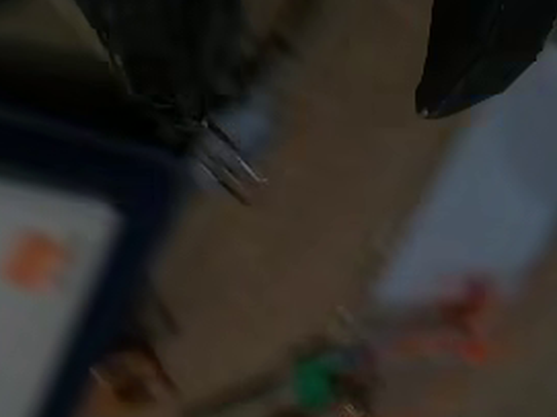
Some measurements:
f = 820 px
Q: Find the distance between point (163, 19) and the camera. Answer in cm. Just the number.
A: 8.0
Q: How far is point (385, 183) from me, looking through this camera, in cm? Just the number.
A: 21.0
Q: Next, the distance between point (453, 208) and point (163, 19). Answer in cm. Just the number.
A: 16.1
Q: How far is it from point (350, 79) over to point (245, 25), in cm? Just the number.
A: 3.1
